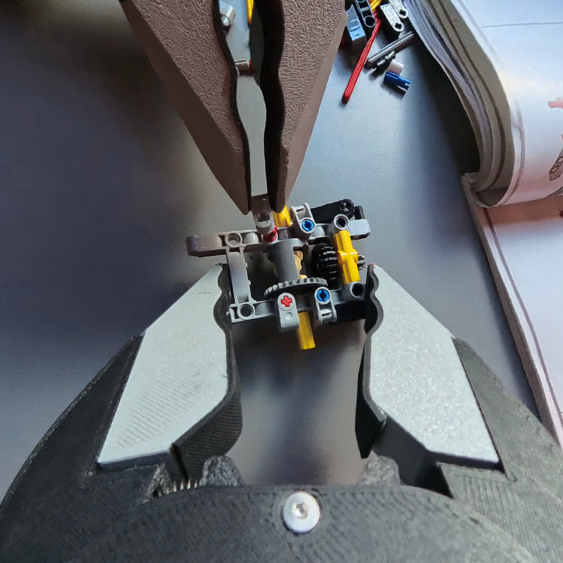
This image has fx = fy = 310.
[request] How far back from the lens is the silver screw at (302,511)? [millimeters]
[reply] 50mm
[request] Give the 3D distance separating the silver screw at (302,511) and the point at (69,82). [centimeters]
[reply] 21.2cm
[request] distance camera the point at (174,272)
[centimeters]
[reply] 15.2cm
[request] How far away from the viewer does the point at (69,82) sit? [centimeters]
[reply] 16.9cm
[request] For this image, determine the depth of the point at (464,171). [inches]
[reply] 7.3in
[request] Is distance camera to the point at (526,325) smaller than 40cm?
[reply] yep
